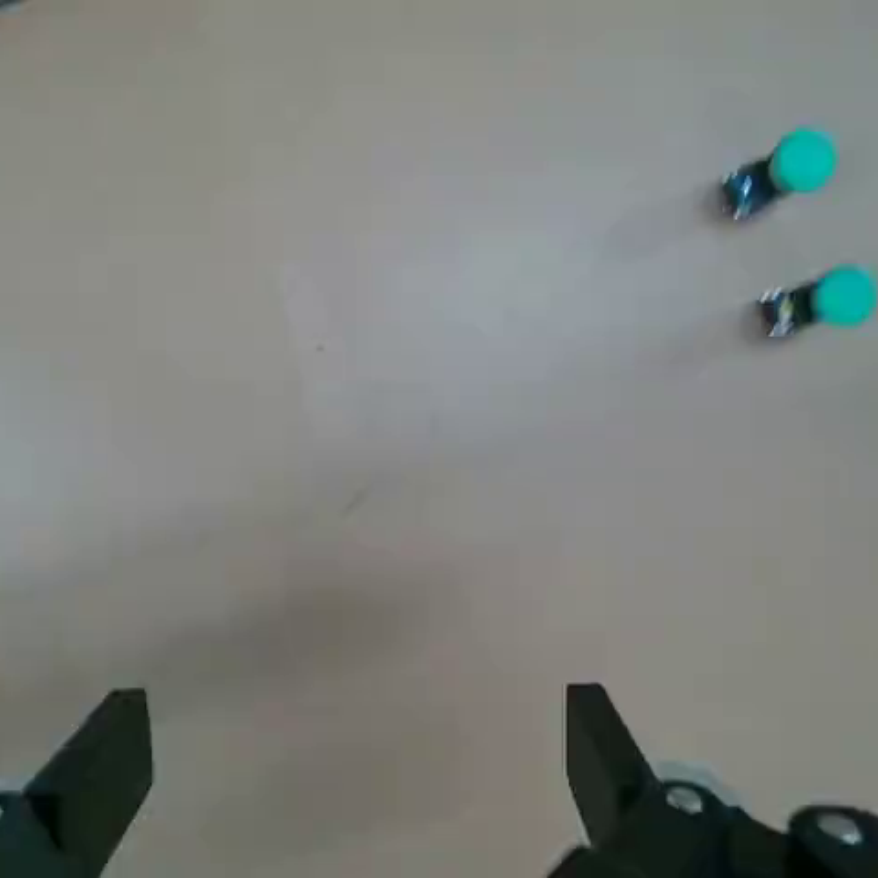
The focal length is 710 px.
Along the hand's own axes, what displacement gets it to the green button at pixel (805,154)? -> right 25.5 cm, up 19.8 cm and forward 30.1 cm
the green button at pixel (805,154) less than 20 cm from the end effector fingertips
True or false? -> false
